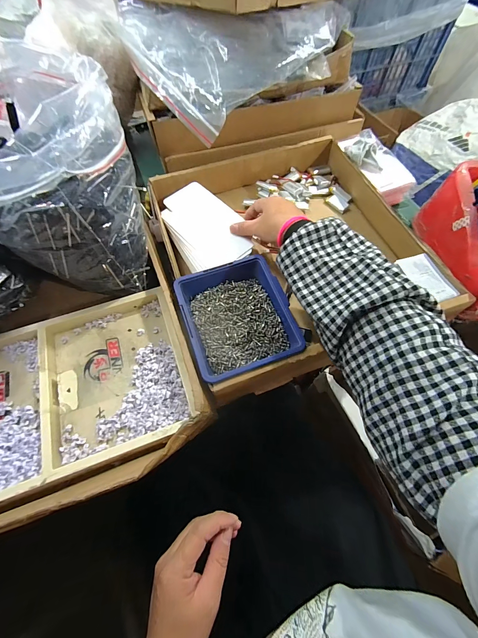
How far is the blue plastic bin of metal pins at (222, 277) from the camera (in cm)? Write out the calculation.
Endpoints: (222, 265), (257, 369)
Physical span ≈ 13.6 cm
Apparent span = √((257 - 222)² + (369 - 265)²) = 110 px
Focal length ≈ 280 px
Distance = focal length × physical span / apparent span = 280 × 13.6 / 110 = 34.6 cm
